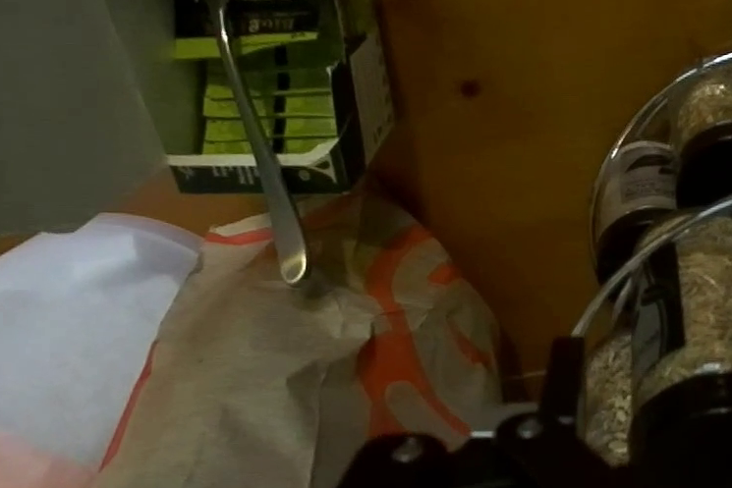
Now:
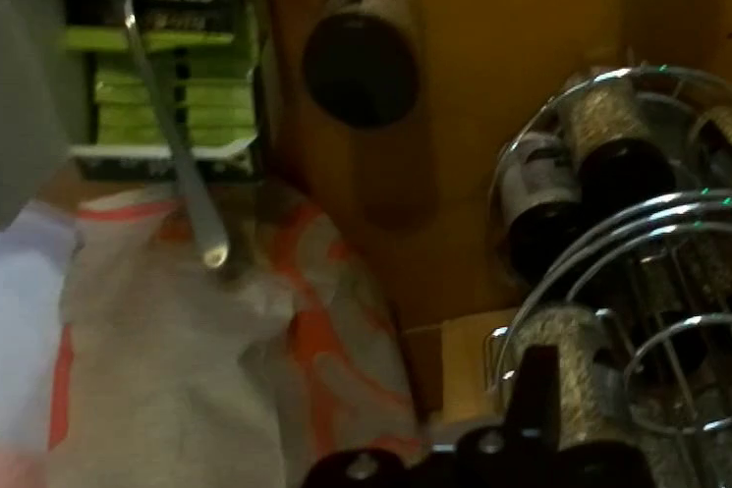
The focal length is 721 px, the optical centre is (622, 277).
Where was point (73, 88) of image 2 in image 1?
[179, 102]
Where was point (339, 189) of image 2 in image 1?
[452, 212]
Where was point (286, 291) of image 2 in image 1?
[369, 312]
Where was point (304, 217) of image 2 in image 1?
[411, 240]
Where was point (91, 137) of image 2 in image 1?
[196, 151]
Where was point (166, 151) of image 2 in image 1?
[252, 159]
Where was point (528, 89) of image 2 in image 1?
[647, 92]
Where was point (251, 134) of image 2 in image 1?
[332, 139]
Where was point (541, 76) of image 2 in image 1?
[661, 75]
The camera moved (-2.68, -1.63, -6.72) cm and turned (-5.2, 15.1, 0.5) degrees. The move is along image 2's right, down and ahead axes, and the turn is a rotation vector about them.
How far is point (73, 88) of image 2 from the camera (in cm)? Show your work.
Same point in image 1: (179, 102)
Lens distortion: small
Corrected for the turn = (179, 102) rotated by (5.2, -15.1, -0.5) degrees = (-167, -17)
Parallax in x = -167 − 73 = -240 px
Pixels from centre = -167 − 622 = -789 px
Depth = (focal length × move right − pixels from centre × move ahead) ÷ parallax = (721 × (-2.68) − (-789) × (-6.72)) ÷ (-240) = (-1932.28 − 5302.08) ÷ (-240) = -7234.36 ÷ (-240) = 30.1 cm
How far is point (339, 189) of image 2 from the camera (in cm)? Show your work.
Same point in image 1: (452, 212)
Lens distortion: small
Corrected for the turn = (452, 212) rotated by (5.2, -15.1, -0.5) degrees = (228, 137)
Parallax in x = 228 − 339 = -111 px
Pixels from centre = 228 − 622 = -394 px
Depth = (focal length × move right − pixels from centre × move ahead) ÷ parallax = (721 × (-2.68) − (-394) × (-6.72)) ÷ (-111) = (-1932.28 − 2647.68) ÷ (-111) = -4579.96 ÷ (-111) = 41.3 cm
